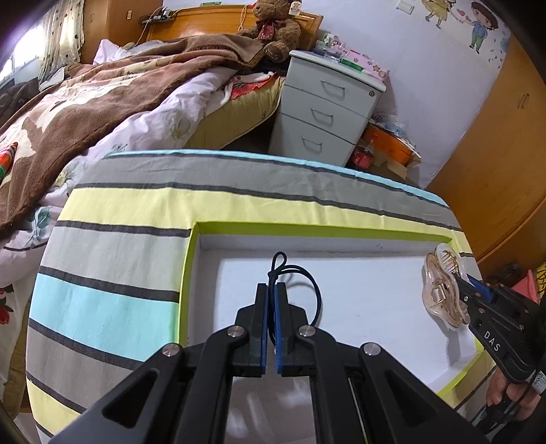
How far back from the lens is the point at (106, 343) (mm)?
95 mm
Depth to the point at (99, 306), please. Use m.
0.107 m
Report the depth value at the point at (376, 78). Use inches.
28.2 in
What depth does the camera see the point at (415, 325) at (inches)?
5.8 in
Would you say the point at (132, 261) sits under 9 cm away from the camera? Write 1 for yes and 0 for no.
0
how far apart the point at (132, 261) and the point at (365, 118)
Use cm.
88.8 cm
